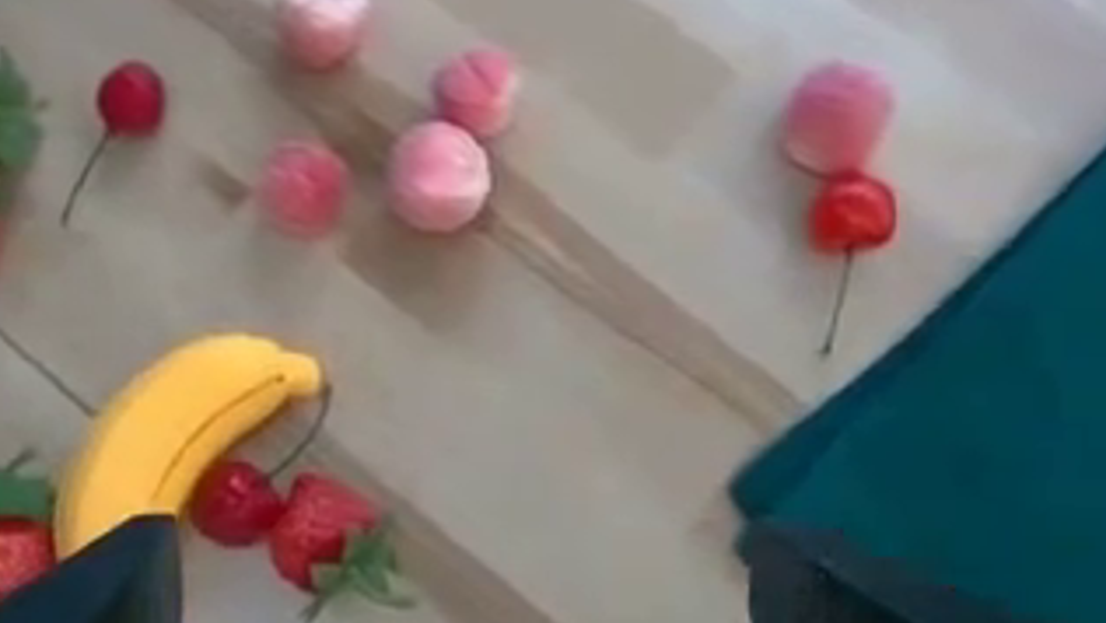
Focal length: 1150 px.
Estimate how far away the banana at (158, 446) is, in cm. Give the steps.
True size: about 8.4 cm
Edges: (55, 534), (279, 344)
Size in the image = sqrt((279 - 55)^2 + (534 - 344)^2) = 294 px
Depth = focal length * true size / size in the image = 1150 * 8.4 / 294 = 32.9 cm
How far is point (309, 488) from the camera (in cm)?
32.9
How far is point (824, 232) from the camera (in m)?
0.350
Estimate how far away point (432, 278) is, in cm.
36.1
